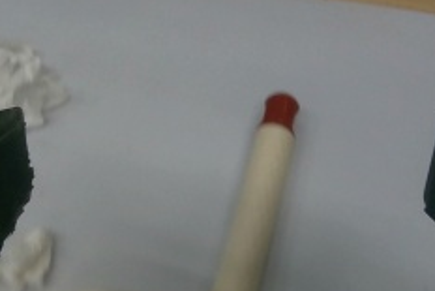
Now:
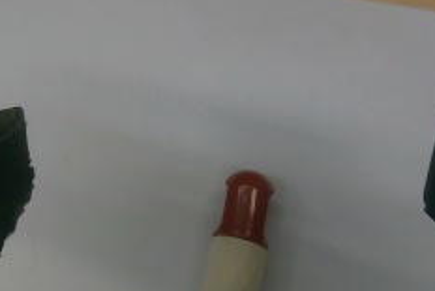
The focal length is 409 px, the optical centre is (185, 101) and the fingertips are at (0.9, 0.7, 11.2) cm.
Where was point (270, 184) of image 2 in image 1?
[298, 104]
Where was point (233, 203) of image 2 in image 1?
[271, 105]
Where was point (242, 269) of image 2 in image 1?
[274, 158]
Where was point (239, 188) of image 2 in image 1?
[274, 99]
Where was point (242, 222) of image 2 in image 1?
[278, 112]
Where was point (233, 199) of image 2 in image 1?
[271, 104]
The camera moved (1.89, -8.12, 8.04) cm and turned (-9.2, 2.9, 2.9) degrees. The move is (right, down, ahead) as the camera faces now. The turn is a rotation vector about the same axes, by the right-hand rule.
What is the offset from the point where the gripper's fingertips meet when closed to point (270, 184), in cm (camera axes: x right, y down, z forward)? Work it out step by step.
In image 1: (298, 104)
Lens distortion: small
Without the rotation = (298, 104) rotated by (9.2, -2.9, -2.9) degrees = (276, 33)
Shift in y = 33 - 184 = -151 px
Pixels from centre = 33 - 101 = -68 px
Depth = (focal length * move down - pixels from centre * move ahead) / shift = (409 * (-8.12) - (-68) * 8.04) / (-151) = (-3321.08 - (-546.72)) / (-151) = -2774.36 / (-151) = 18.4 cm
Right of the camera = (x - centre x) * depth / focal length = (270 - 185) * 18.4 / 409 = 3.8 cm
Down from the camera = (y - centre y) * depth / focal length = (184 - 101) * 18.4 / 409 = 3.7 cm
From the fingertips = (right, down, depth) - fingertips = (3.8, 3.7, 18.4) - (0.9, 0.7, 11.2) = (2.9, 3.0, 7.2) cm
Is that point where the fingertips would close? no
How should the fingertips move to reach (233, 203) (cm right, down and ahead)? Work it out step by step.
In image 1: (271, 105)
Lens distortion: small
Without the rotation = (271, 105) rotated by (9.2, -2.9, -2.9) degrees = (249, 35)
Shift in y = 35 - 203 = -168 px
Pixels from centre = 35 - 101 = -66 px
Depth = (focal length * move down - pixels from centre * move ahead) / shift = (409 * (-8.12) - (-66) * 8.04) / (-168) = (-3321.08 - (-530.64)) / (-168) = -2790.44 / (-168) = 16.6 cm
Right of the camera = (x - centre x) * depth / focal length = (233 - 185) * 16.6 / 409 = 1.9 cm
Down from the camera = (y - centre y) * depth / focal length = (203 - 101) * 16.6 / 409 = 4.1 cm
From the fingertips = (right, down, depth) - fingertips = (1.9, 4.1, 16.6) - (0.9, 0.7, 11.2) = (1.0, 3.4, 5.4) cm
Is that point where the fingertips would close? no
